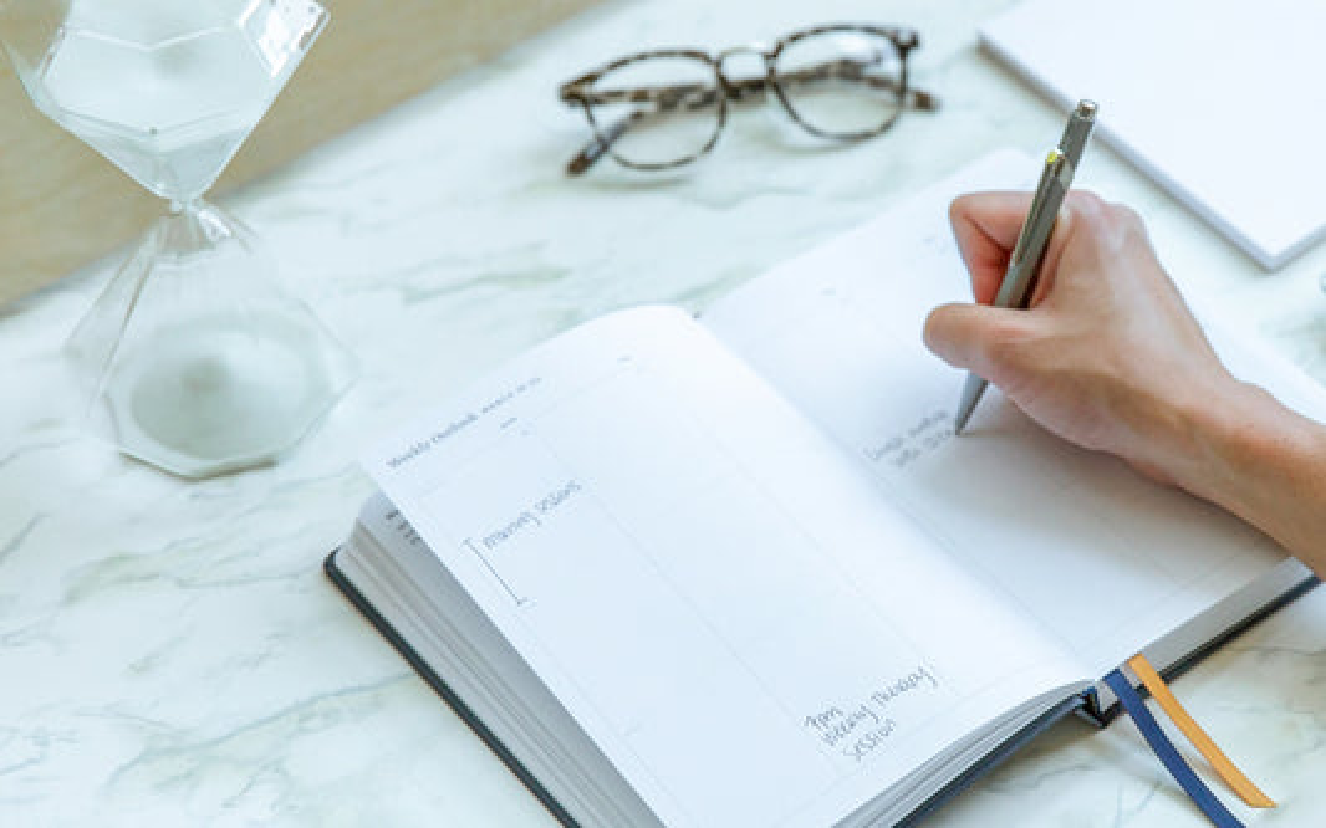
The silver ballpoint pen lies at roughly 34 inches from the camera.
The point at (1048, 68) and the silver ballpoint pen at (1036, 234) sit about 7 inches from each other.
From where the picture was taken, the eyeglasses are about 40 inches away.
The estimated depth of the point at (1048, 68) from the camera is 40 inches.
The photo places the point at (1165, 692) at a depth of 33 inches.
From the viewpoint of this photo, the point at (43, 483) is 36 inches away.
